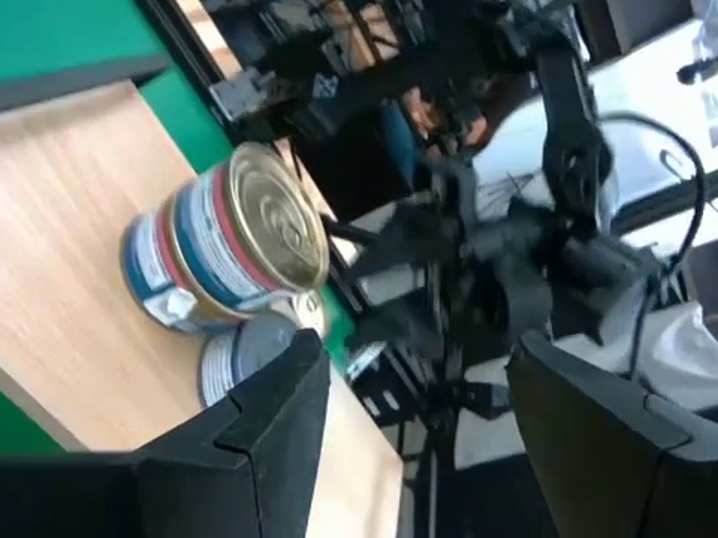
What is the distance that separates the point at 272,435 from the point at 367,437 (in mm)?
390

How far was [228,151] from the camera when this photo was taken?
2.343ft

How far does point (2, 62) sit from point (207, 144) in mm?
261

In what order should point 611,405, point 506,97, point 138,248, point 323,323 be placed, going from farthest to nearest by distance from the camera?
point 506,97
point 323,323
point 138,248
point 611,405

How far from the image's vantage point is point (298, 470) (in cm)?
7.9

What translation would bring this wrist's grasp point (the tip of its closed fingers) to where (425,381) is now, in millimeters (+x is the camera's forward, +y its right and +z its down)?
(869, 122, 209)

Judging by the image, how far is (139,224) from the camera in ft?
0.86

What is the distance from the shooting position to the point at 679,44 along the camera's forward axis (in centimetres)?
391.9

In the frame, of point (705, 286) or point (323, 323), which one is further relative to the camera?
point (705, 286)

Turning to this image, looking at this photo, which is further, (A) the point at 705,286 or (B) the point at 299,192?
(A) the point at 705,286

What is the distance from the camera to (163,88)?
63.5 cm

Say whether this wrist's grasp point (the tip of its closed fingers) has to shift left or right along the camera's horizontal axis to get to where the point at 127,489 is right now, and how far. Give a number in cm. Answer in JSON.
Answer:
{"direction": "left", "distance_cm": 3.0}

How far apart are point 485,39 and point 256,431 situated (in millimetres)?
584

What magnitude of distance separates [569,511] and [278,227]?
216mm

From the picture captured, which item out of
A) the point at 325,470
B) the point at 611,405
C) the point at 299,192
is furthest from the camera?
the point at 325,470

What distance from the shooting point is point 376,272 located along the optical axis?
0.33 m

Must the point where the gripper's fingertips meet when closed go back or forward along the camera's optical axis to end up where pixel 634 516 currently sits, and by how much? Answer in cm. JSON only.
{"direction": "back", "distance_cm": 4.8}

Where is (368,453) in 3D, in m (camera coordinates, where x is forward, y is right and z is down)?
(0.423, 0.009, 0.162)

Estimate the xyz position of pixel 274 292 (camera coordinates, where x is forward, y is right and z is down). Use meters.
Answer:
(0.260, -0.045, 0.012)

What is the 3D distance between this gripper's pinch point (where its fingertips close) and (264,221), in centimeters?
16.6

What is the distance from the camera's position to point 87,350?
9.17 inches

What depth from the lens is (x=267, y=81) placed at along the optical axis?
2.545 ft

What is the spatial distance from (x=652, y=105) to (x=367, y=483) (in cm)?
465.6

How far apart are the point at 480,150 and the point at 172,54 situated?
188.2 centimetres

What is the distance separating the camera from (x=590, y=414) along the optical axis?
70 millimetres

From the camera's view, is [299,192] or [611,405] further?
[299,192]

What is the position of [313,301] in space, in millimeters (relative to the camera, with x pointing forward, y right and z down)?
(661, -62, 44)
